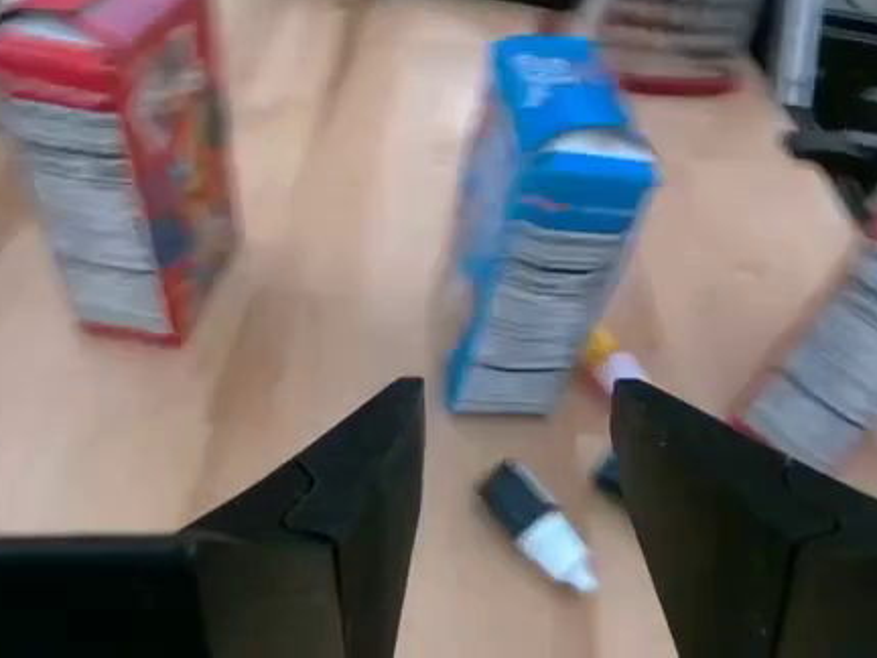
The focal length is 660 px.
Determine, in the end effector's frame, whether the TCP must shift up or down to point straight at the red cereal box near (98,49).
In the gripper's frame, pointing straight at the red cereal box near (98,49) requires the gripper to move up.
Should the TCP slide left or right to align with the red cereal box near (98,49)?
To line up with the red cereal box near (98,49), the gripper must shift left.
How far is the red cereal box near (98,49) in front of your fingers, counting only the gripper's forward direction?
In the gripper's forward direction, the gap from the tips to the red cereal box near (98,49) measures 3.7 in.
